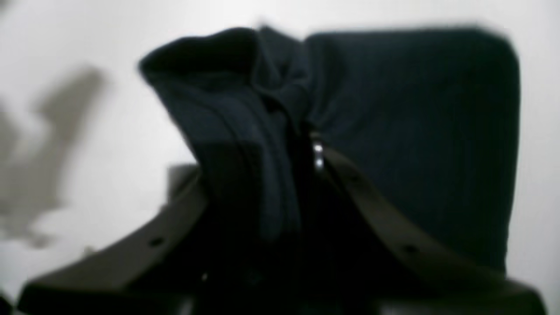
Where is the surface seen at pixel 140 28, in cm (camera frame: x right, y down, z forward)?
(-8.7, -8.1, 14.8)

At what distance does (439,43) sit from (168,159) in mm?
214

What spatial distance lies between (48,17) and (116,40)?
3.7 cm

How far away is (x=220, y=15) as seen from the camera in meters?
0.159

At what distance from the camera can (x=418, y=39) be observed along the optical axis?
17.7cm

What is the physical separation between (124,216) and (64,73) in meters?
0.094

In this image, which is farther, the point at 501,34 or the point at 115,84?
the point at 501,34

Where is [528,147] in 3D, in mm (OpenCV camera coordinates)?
(256, -10, 244)

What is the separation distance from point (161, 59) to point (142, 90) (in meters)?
0.025

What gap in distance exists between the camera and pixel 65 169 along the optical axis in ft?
0.485

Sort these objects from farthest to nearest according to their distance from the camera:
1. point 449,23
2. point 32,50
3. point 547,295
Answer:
point 547,295, point 449,23, point 32,50

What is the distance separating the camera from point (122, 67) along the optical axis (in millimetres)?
149

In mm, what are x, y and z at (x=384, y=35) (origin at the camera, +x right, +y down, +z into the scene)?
(77, -90, 176)

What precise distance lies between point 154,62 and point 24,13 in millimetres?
75

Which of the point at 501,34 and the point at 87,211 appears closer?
the point at 87,211

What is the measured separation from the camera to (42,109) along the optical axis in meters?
0.142

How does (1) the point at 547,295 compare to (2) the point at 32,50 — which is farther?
(1) the point at 547,295

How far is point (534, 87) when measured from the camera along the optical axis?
9.41 inches

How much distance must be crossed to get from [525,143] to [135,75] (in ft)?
1.172

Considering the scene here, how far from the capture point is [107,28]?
0.144 meters

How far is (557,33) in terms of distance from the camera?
240 mm

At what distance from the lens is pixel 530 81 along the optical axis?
0.237 meters

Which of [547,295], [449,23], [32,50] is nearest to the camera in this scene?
[32,50]
